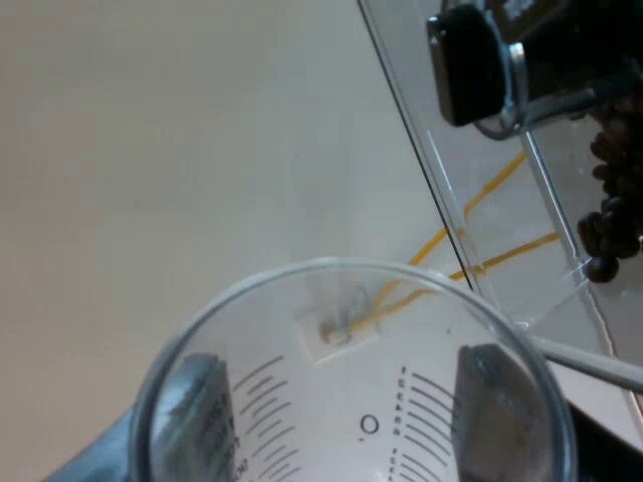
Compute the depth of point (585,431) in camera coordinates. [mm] 81
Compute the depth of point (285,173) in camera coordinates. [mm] 862
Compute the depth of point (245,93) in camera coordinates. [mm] 829
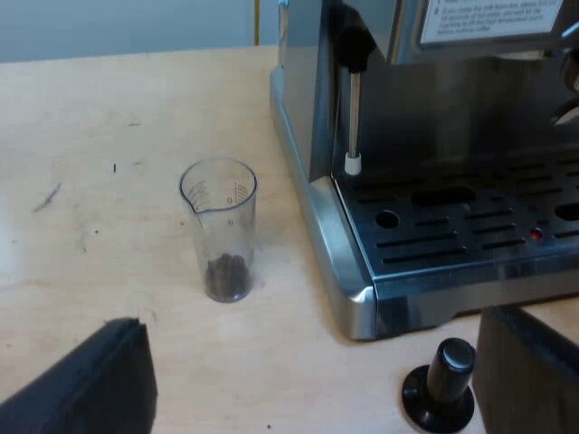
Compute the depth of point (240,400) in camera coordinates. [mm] 388
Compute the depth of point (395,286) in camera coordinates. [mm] 390
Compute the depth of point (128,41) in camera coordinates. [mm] 1128
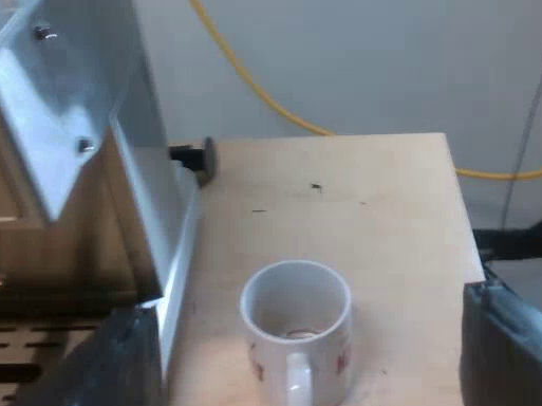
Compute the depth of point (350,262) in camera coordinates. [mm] 635
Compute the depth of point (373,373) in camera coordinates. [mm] 534
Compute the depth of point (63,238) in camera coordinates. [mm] 509
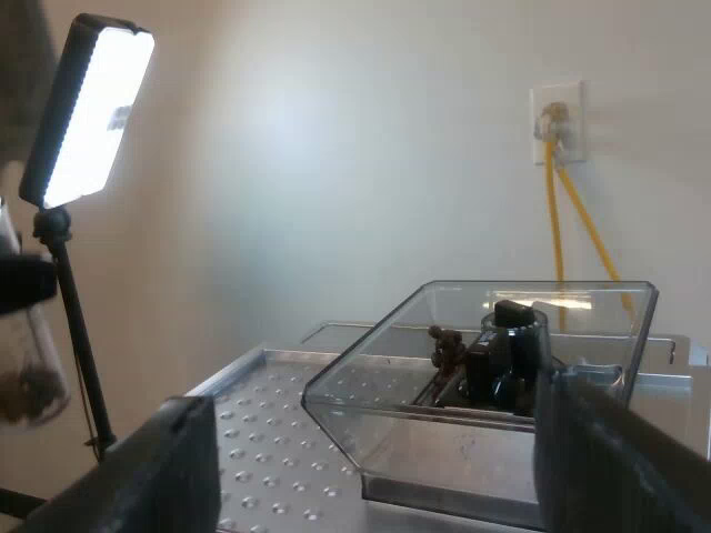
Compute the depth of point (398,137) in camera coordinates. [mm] 1187
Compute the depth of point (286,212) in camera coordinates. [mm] 1330
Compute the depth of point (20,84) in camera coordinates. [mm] 1599
